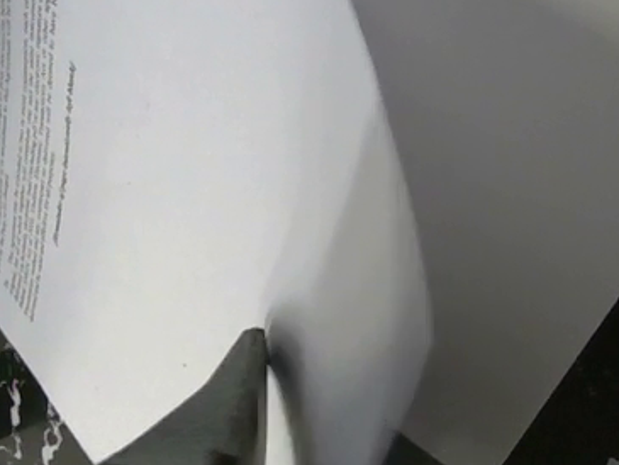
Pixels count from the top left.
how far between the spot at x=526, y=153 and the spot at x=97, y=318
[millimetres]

~156 millimetres

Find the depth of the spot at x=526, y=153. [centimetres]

~10.7 centimetres

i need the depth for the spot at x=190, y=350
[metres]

~0.180 metres

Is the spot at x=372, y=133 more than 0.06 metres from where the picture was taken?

Yes

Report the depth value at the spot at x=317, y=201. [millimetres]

~138 millimetres

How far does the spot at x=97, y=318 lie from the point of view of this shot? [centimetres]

~21.5 centimetres

